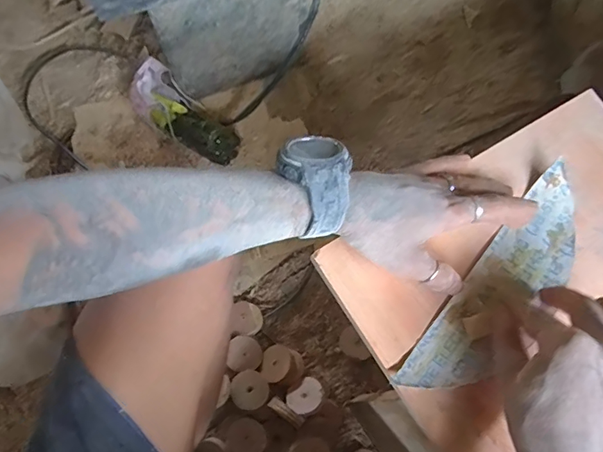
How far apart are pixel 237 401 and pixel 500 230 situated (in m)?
0.397

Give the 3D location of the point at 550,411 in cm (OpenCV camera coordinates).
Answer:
(14.7, 11.0, 26.4)

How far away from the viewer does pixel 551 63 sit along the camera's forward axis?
87.5 cm

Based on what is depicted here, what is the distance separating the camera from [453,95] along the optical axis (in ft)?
2.863

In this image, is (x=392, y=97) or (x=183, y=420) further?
(x=392, y=97)

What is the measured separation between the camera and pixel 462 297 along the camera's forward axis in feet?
1.194

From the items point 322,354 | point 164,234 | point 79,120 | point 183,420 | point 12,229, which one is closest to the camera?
point 12,229

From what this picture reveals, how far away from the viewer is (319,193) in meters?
0.303

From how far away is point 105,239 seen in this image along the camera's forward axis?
0.252 metres

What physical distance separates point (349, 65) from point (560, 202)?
57.8 centimetres

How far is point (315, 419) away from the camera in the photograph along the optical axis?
0.592 meters

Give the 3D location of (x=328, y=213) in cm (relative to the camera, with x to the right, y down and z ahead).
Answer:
(1.8, -0.6, 31.2)

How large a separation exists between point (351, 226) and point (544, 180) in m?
0.188

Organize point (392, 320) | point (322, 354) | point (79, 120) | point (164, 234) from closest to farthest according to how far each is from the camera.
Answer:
point (164, 234), point (392, 320), point (322, 354), point (79, 120)

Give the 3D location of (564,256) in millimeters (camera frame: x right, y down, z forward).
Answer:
(214, 27, 380)

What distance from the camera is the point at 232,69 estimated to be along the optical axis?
82.5 centimetres

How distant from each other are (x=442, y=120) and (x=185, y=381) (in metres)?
0.639

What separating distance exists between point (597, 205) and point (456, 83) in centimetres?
53.9

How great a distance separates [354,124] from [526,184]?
18.63 inches

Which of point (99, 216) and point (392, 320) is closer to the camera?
point (99, 216)

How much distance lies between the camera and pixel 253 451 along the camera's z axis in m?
0.574

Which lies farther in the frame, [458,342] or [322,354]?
[322,354]

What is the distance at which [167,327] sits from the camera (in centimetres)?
39.1
